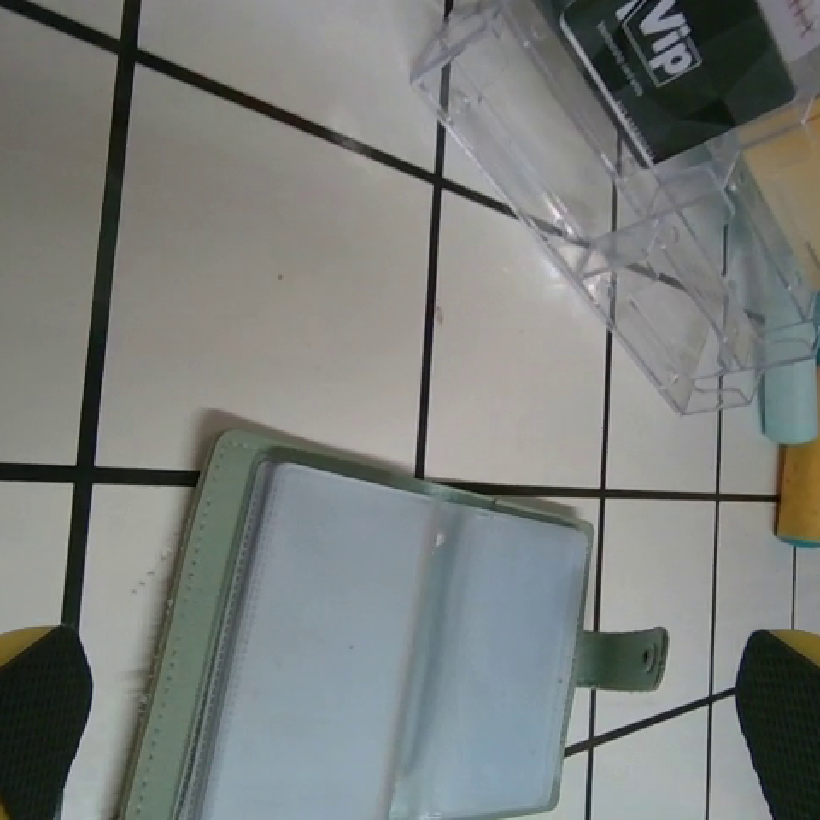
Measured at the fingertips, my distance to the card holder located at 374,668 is 4 inches.
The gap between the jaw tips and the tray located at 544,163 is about 8 inches.
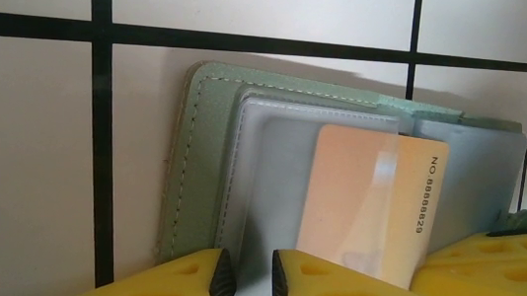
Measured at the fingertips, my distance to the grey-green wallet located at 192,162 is 1 inch.
